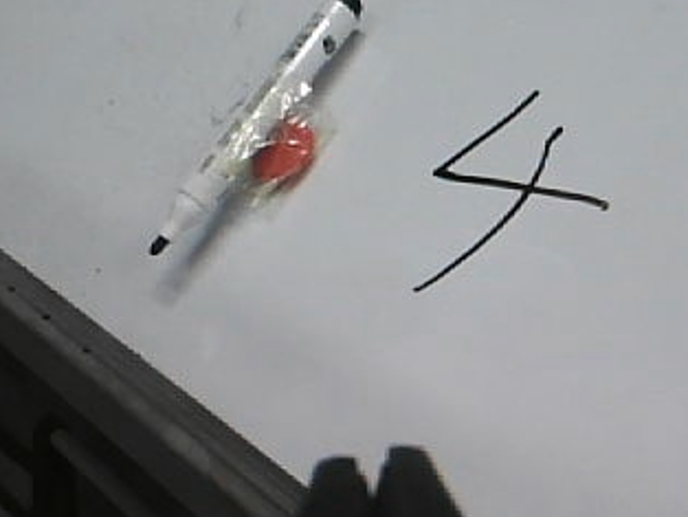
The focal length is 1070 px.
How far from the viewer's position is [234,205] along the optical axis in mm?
426

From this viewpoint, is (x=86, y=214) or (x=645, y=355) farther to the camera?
(x=86, y=214)

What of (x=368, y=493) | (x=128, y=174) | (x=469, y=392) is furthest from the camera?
(x=128, y=174)

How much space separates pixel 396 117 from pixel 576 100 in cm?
7.1

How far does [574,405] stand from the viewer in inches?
12.48

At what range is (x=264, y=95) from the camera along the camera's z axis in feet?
1.376

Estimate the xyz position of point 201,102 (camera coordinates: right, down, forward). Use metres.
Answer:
(-0.062, -0.068, 0.466)

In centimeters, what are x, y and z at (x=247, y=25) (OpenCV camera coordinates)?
(-4.3, -10.3, 47.6)

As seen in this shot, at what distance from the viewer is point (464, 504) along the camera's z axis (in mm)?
320

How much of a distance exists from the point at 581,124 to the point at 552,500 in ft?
0.424

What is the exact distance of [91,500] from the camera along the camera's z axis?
556 mm

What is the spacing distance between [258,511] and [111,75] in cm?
24.7

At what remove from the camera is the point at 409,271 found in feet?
1.209

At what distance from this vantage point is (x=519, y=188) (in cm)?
36.3

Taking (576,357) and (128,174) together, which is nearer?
(576,357)

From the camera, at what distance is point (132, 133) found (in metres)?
0.478

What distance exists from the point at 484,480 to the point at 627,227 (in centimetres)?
9.1

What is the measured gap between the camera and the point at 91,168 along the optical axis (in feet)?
1.574

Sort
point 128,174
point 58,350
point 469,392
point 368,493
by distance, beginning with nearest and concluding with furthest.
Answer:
point 368,493, point 469,392, point 58,350, point 128,174

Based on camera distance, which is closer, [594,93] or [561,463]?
[561,463]

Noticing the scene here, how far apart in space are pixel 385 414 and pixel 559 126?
0.377 feet

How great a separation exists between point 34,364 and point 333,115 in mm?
162

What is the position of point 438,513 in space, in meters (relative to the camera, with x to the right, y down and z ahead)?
(0.009, 0.023, 0.097)
